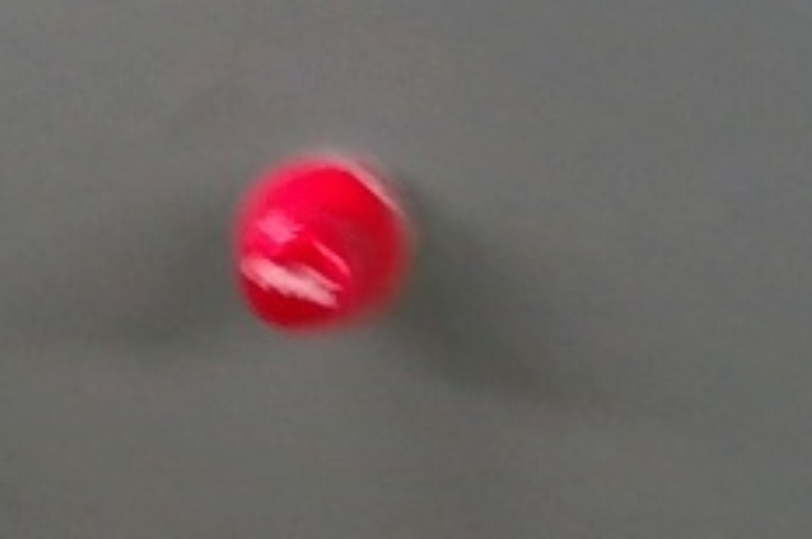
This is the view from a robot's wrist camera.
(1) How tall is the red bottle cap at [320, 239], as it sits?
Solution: 127 mm.
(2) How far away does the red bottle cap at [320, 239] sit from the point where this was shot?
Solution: 416 mm.
